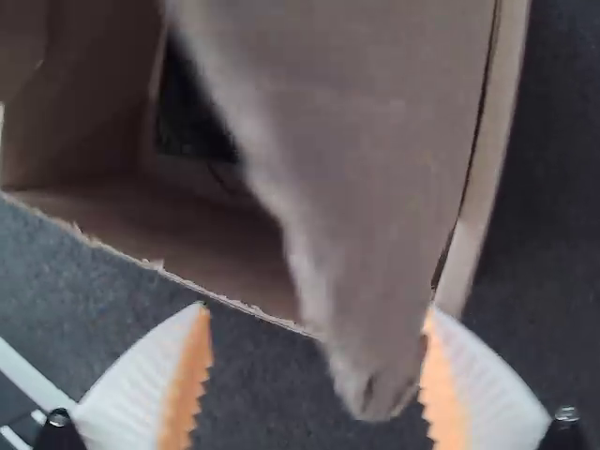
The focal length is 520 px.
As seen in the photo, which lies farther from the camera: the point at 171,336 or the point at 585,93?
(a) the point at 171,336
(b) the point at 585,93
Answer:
(b) the point at 585,93
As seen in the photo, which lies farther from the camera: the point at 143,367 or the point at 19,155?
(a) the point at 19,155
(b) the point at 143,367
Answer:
(a) the point at 19,155
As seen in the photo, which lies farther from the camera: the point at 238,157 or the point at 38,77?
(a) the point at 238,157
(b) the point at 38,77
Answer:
(a) the point at 238,157
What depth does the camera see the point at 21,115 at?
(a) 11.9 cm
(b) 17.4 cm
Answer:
(b) 17.4 cm
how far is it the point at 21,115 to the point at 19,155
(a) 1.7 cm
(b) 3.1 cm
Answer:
(a) 1.7 cm
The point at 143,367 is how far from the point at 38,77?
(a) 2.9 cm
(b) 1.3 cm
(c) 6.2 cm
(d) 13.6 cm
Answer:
(d) 13.6 cm
